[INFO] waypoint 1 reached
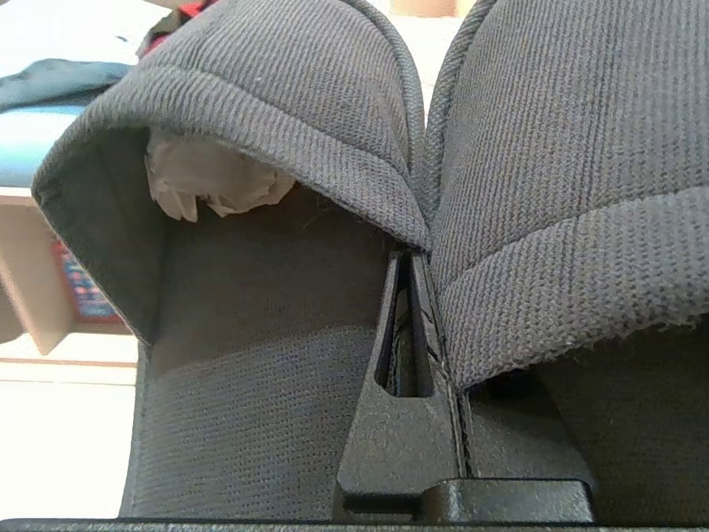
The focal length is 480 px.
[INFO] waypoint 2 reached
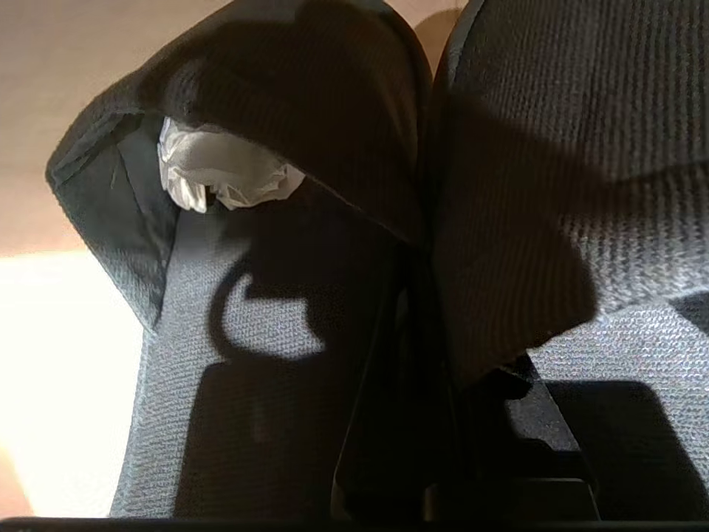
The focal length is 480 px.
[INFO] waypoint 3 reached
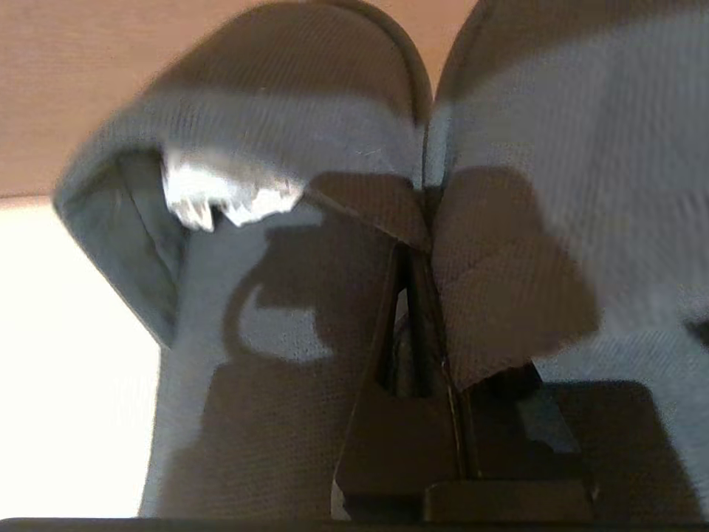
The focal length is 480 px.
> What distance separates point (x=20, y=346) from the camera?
The z-distance from the camera to point (x=20, y=346) is 10.2 inches.
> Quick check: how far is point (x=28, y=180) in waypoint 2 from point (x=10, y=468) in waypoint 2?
Point (x=10, y=468) in waypoint 2 lies at a distance from point (x=28, y=180) in waypoint 2 of about 9.8 inches.
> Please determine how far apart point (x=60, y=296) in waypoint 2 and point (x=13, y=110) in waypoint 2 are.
Taking depth into account, point (x=60, y=296) in waypoint 2 and point (x=13, y=110) in waypoint 2 are 5.7 inches apart.
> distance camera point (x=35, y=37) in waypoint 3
In camera coordinates, point (x=35, y=37) in waypoint 3 has a depth of 11.3 inches.
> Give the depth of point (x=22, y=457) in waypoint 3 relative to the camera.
Point (x=22, y=457) in waypoint 3 sits 10.0 inches from the camera.
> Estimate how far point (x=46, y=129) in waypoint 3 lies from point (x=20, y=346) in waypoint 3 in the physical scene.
Between point (x=20, y=346) in waypoint 3 and point (x=46, y=129) in waypoint 3, the distance is 4.6 inches.
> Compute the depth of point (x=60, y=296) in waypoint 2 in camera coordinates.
The scene depth at point (x=60, y=296) in waypoint 2 is 16.1 inches.
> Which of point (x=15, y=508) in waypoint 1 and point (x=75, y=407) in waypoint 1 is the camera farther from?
Of the two, point (x=15, y=508) in waypoint 1 and point (x=75, y=407) in waypoint 1, the farther is point (x=75, y=407) in waypoint 1.
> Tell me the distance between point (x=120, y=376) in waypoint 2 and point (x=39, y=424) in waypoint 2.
The distance separating point (x=120, y=376) in waypoint 2 and point (x=39, y=424) in waypoint 2 is roughly 3.3 inches.
